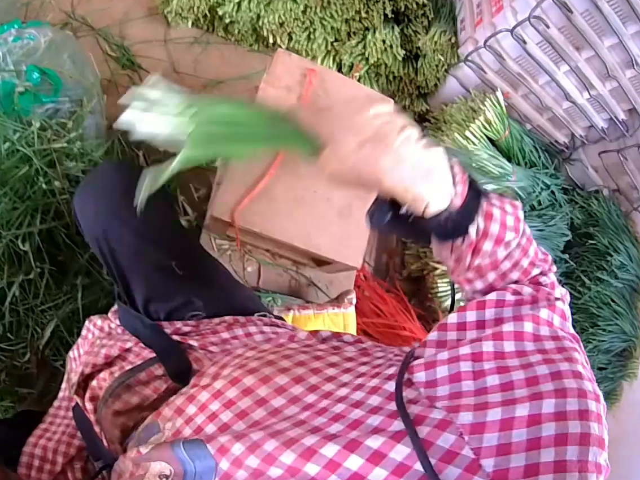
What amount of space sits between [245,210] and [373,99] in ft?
1.151

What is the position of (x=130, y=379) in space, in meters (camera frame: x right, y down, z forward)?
(-0.189, 0.148, 0.301)

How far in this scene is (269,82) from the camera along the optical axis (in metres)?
0.588

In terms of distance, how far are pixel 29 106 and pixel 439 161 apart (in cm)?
66.5

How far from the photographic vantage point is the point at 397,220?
301mm

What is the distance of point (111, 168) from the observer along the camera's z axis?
1.061ft

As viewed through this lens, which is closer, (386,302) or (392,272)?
(386,302)

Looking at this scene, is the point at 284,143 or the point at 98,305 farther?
the point at 98,305

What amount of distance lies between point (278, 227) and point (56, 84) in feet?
1.760

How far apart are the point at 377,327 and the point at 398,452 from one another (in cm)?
66.9

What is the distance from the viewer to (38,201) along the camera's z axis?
47.0 cm

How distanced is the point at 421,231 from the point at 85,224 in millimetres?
354

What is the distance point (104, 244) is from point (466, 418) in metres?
0.382

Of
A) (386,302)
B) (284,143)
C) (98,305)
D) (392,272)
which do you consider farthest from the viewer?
(392,272)

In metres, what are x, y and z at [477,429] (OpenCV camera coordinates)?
(0.087, 0.100, 0.152)

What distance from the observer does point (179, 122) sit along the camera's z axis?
0.286 meters

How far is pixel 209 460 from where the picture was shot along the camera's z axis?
195 mm

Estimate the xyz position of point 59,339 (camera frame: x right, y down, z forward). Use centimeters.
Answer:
(-48.8, 20.1, 51.3)

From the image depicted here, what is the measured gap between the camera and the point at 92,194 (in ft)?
1.063

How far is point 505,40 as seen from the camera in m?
0.689

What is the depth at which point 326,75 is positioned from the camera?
0.627 meters

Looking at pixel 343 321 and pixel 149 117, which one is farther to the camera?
pixel 343 321

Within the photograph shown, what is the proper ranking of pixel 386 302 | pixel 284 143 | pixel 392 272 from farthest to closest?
pixel 392 272 > pixel 386 302 > pixel 284 143
